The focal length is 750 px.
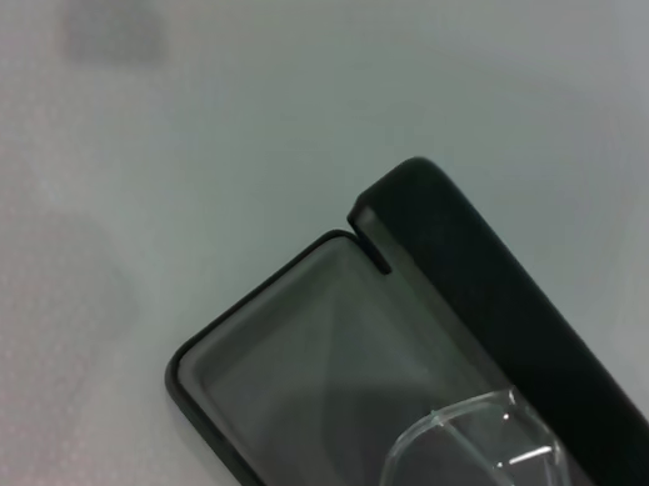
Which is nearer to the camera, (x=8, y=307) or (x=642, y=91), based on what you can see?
(x=8, y=307)

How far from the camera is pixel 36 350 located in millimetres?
182

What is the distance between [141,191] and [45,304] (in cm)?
3.9

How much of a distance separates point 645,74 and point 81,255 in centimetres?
21.9

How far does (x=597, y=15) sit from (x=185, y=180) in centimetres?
17.7

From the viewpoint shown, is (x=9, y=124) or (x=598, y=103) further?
(x=598, y=103)

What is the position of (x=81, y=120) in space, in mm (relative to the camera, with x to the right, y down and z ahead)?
(-63, -32, 202)

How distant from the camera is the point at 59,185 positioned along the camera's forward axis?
0.196 metres

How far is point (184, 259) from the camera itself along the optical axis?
7.99 inches

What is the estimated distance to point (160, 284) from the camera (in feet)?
0.652

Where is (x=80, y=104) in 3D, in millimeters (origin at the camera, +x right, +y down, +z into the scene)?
(-64, -36, 203)

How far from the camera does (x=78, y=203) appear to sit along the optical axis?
0.643 ft

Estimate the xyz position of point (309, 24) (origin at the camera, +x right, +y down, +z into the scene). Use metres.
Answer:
(-0.005, -0.069, 0.242)

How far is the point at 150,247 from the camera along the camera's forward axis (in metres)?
0.201

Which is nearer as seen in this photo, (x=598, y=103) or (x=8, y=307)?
(x=8, y=307)

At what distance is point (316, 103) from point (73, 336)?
10.0 cm

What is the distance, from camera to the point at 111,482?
0.587 feet

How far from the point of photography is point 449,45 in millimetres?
258

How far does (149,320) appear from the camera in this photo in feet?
0.636

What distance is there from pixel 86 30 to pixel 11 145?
3.9 centimetres
